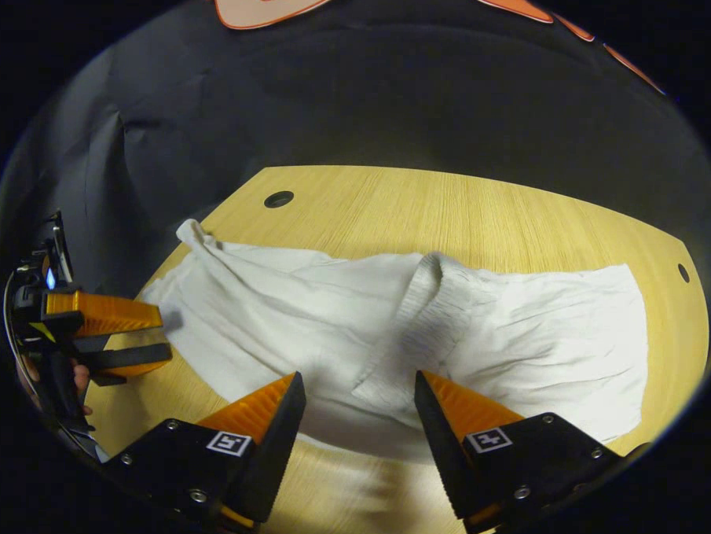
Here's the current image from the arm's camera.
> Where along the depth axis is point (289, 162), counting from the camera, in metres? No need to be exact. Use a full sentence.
Relative to the camera, point (289, 162) sits at a depth of 0.50 metres.
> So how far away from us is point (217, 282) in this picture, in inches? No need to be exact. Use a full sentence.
From the viewpoint of this photo, point (217, 282) is 12 inches away.
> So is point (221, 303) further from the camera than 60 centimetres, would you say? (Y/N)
N.
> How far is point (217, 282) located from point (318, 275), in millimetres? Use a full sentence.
The 3D distance between point (217, 282) and point (318, 275) comes to 142 millimetres.
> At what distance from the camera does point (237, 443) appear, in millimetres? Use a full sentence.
From the lens, point (237, 443) is about 63 millimetres away.
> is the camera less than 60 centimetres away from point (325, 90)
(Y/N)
Y.
